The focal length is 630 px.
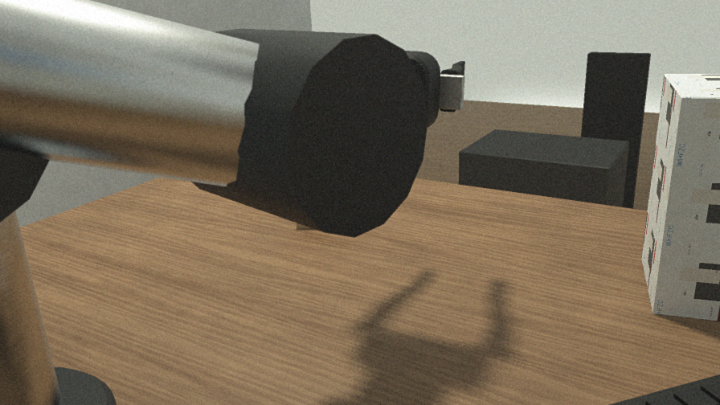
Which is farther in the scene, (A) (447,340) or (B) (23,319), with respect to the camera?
(A) (447,340)

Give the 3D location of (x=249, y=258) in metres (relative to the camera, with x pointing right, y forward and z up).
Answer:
(-0.104, 0.587, -0.052)

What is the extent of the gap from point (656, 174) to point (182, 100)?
389mm

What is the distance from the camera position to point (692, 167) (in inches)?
16.55

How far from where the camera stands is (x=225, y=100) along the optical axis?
263mm

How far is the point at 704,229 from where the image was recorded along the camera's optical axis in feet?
1.42

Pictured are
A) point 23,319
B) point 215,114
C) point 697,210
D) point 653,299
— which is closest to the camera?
point 215,114

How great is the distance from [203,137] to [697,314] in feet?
1.25

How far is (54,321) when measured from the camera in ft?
1.61

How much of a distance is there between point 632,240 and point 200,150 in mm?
460

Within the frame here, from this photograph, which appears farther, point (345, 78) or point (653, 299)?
point (653, 299)

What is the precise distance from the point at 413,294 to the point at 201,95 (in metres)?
0.30

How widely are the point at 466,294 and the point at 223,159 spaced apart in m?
0.29

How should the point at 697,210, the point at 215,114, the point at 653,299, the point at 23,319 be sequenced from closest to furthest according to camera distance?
1. the point at 215,114
2. the point at 23,319
3. the point at 697,210
4. the point at 653,299

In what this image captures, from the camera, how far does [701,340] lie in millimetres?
429

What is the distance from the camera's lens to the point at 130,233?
658 millimetres

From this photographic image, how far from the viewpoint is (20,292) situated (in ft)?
0.95

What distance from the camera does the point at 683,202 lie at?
0.43 metres

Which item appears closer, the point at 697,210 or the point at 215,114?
the point at 215,114

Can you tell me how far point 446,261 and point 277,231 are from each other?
0.18m

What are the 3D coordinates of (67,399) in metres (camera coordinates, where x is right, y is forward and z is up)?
(-0.159, 0.340, -0.107)

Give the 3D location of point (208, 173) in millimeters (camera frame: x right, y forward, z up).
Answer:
(-68, 280, 13)

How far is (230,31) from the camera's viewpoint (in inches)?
12.65
